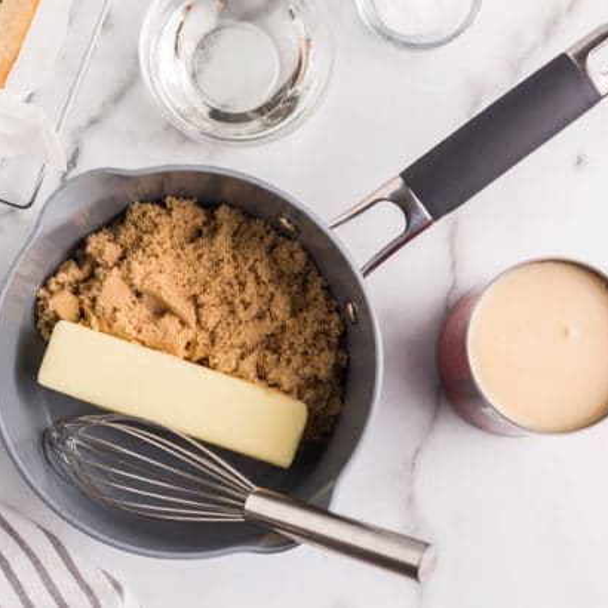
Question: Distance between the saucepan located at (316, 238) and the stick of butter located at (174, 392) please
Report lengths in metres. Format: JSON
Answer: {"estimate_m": 0.092}

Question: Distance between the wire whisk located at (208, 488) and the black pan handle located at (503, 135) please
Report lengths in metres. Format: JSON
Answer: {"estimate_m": 0.204}

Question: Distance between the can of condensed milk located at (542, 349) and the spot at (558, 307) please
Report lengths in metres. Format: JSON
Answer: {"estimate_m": 0.020}

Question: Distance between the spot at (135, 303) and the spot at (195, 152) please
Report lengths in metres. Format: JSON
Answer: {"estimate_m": 0.090}

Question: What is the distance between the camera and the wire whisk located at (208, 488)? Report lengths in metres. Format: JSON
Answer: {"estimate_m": 0.688}

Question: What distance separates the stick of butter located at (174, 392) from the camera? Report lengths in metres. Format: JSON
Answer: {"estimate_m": 0.666}

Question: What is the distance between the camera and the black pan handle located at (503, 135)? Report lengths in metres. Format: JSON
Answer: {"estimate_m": 0.649}

